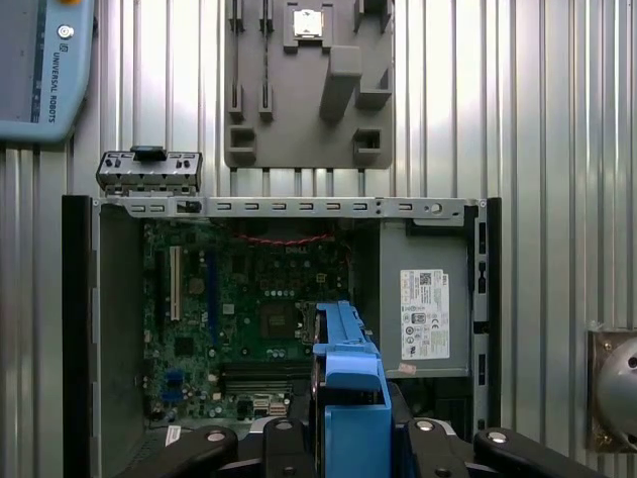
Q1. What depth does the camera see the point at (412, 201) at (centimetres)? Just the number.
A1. 33.1

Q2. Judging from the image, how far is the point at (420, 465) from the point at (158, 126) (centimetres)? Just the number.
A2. 49.8

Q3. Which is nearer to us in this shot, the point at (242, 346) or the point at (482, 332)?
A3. point at (482, 332)

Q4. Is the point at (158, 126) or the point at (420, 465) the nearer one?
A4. point at (420, 465)

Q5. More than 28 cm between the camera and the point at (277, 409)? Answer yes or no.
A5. yes

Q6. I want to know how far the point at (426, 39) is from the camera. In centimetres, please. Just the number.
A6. 51.4

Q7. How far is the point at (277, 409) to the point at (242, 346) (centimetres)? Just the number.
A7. 8.5

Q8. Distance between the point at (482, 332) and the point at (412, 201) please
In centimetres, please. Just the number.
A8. 12.7

